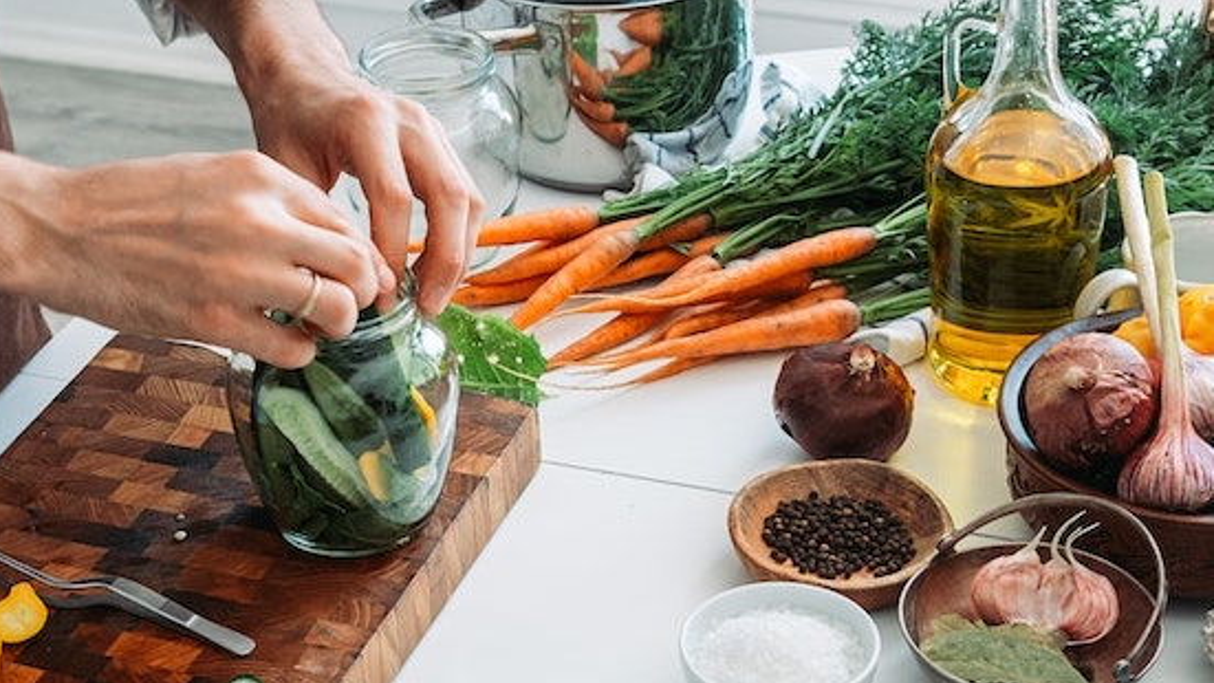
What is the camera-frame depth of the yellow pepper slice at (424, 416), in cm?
125.8
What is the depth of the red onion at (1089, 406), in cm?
124.7
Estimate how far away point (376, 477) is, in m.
1.248
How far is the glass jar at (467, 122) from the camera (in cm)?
166.9
